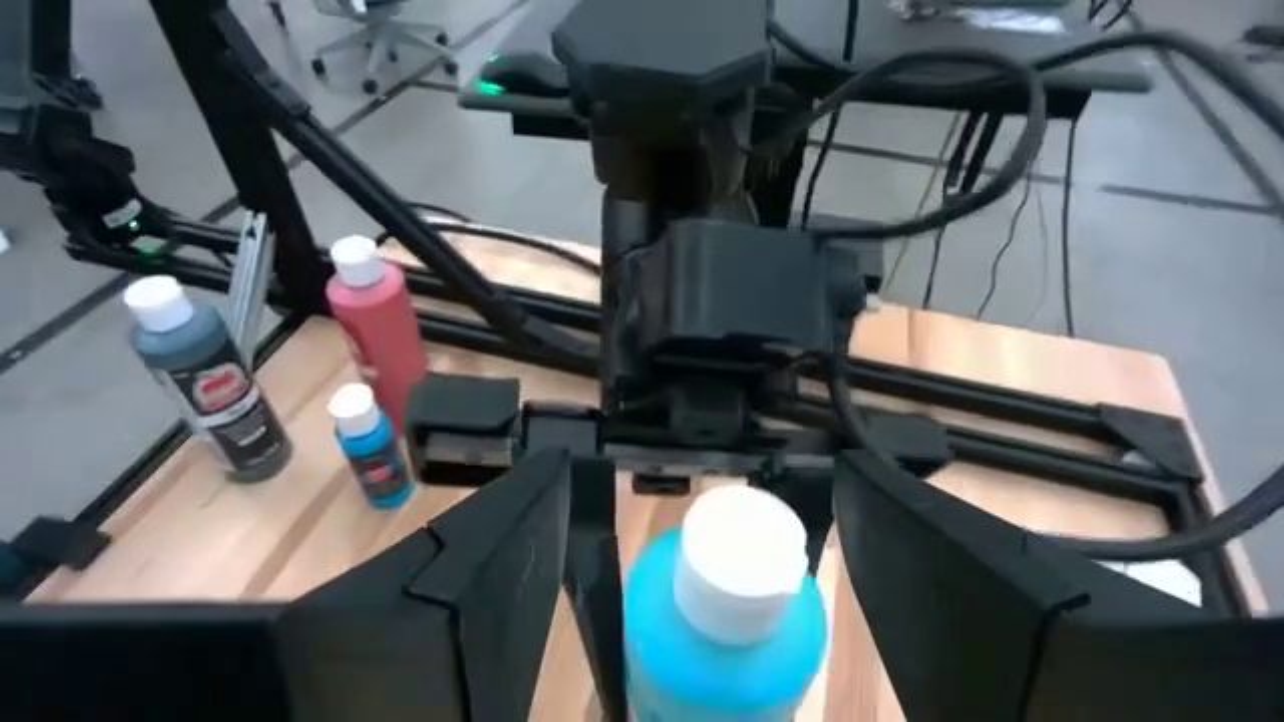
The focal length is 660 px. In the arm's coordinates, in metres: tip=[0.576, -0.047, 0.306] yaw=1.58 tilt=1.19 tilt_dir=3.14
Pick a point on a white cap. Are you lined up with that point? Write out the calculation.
White cap: pixel (743, 558)
Going straight down, the gripper lands at: (688, 592)
Offset right in the picture ≈ 0.011 m
Offset up in the picture ≈ 0.005 m
Picture right, in the arm's axes = (cos(yaw), sin(yaw)) = (cos(1.58), sin(1.58)) = (-0.009, 1.000)
Picture up, in the arm's axes = (-sin(yaw), cos(yaw)) = (-1.000, -0.009)
Move = offset right × picture right + offset up × picture up = 0.011 × (-0.009, 1.000) + 0.005 × (-1.000, -0.009) = (-0.005, 0.011) m
New position = tip + move = (0.576, -0.047) + (-0.005, 0.011) = (0.571, -0.036) m
Distance to move = √((-0.005)² + 0.011²) = 0.012 m
Lined up (within 0.02 m)? 0.012 < 0.02, so yes
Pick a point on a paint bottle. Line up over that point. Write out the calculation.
Paint bottle: pixel (185, 347)
Going straight down, the gripper lands at: (688, 592)
Offset right in the picture ≈ -0.281 m
Offset up in the picture ≈ 0.227 m
Picture right, in the arm's axes = (cos(yaw), sin(yaw)) = (cos(1.58), sin(1.58)) = (-0.009, 1.000)
Picture up, in the arm's axes = (-sin(yaw), cos(yaw)) = (-1.000, -0.009)
Move = offset right × picture right + offset up × picture up = -0.281 × (-0.009, 1.000) + 0.227 × (-1.000, -0.009) = (-0.224, -0.283) m
New position = tip + move = (0.576, -0.047) + (-0.224, -0.283) = (0.352, -0.330) m
Distance to move = √((-0.224)² + (-0.283)²) = 0.361 m
Lined up before moving (within 0.02 m)? 0.361 ≥ 0.02, so no
